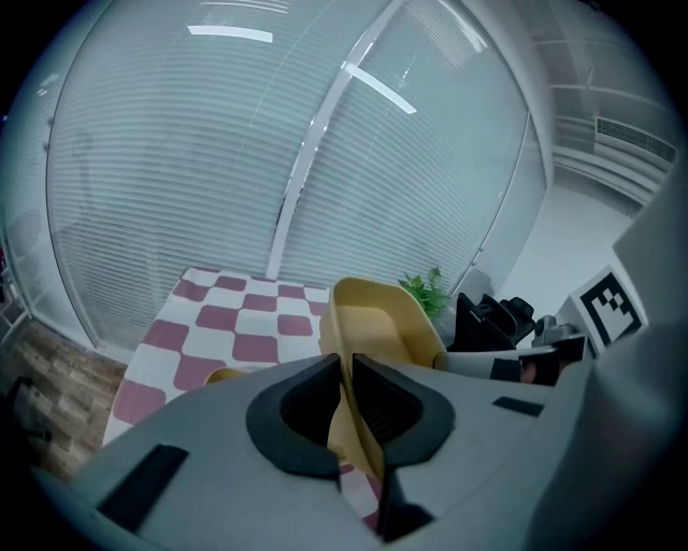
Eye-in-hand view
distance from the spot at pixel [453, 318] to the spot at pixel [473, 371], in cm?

It comes to 133.7 cm.

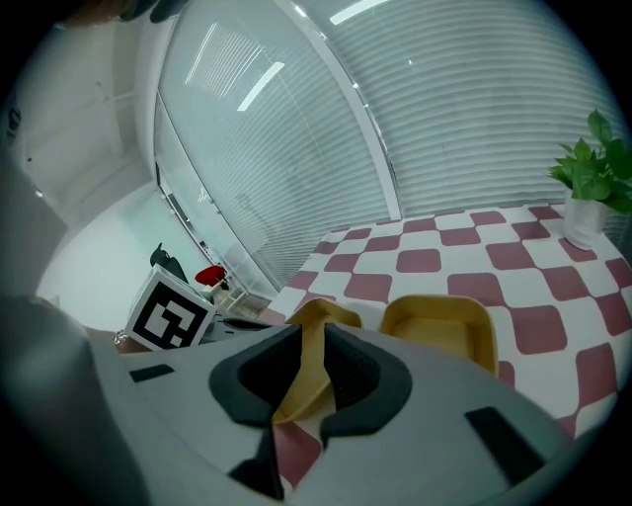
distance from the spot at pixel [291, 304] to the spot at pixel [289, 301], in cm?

It comes to 1.3 cm.

